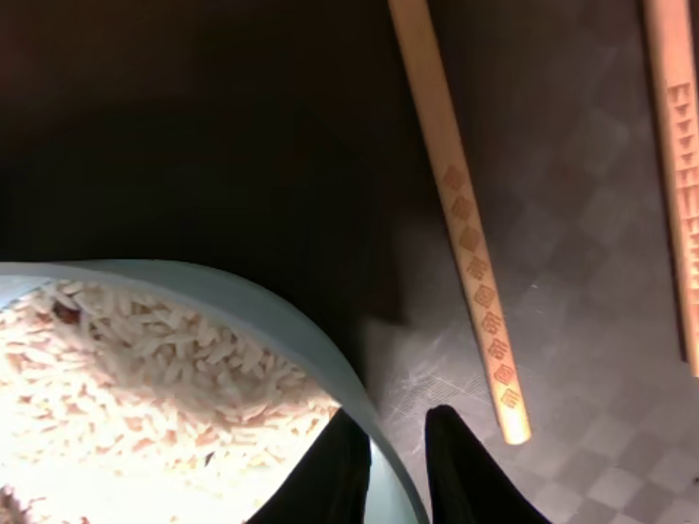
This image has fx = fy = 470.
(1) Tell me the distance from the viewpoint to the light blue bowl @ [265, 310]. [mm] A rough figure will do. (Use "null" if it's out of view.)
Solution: 103 mm
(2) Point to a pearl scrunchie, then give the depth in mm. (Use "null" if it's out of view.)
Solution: null
